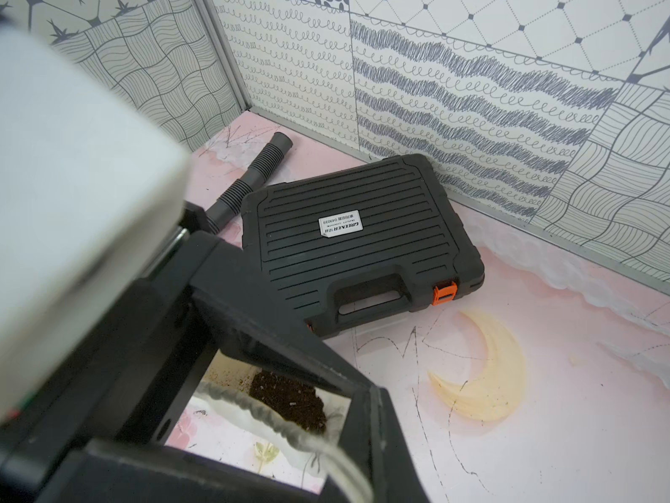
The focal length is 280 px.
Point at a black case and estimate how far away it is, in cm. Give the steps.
Location: (412, 252)
Edge pixels: (338, 172), (381, 317)
Size in pixels = √((381 - 338)² + (317 - 172)²) = 151 px
Actual size ≈ 26.5 cm
Distance from the camera = focal length · actual size / size in pixels = 280 · 26.5 / 151 = 49.1 cm
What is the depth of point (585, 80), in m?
0.37
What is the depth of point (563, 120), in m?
0.41
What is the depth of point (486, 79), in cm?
43.3
